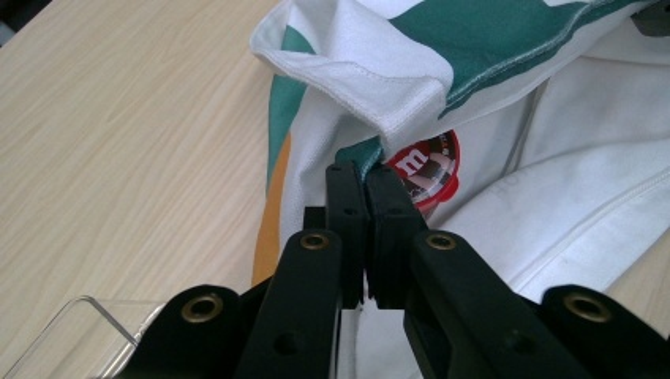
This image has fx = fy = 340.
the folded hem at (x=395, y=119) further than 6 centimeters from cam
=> yes
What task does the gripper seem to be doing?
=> It seems to be lifting or moving a piece of cloth on a table.
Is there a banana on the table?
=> No, there isn't one.
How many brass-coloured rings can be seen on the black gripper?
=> Four brass-coloured rings can be seen on the gripper.
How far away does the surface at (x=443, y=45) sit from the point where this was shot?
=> 16.0 centimeters
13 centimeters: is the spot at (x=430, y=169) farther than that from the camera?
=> yes
